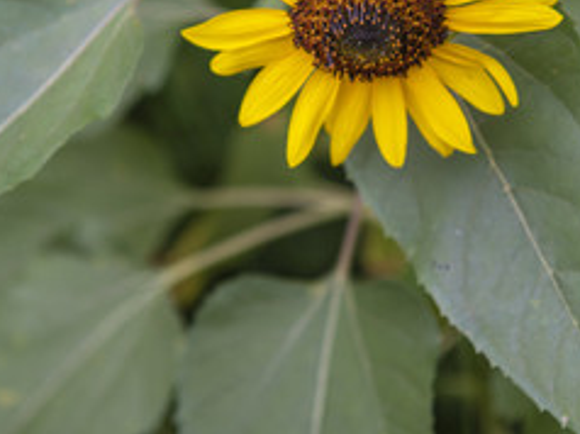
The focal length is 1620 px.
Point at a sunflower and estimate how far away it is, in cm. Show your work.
Location: (374, 13)
Edge pixels: (183, 32), (559, 13)
Apparent size = √((559 - 183)² + (32 - 13)²) = 376 px
Actual size ≈ 7.8 cm
Distance = focal length · actual size / apparent size = 1620 · 7.8 / 376 = 33.6 cm
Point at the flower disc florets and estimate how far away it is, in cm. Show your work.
Location: (369, 20)
Edge pixels: (291, 20), (444, 20)
Apparent size = 444 - 291 = 153 px
Actual size ≈ 3.2 cm
Distance = focal length · actual size / apparent size = 1620 · 3.2 / 153 = 33.9 cm
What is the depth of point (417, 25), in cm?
33.4
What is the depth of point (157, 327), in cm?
46.3
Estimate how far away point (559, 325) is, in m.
0.322
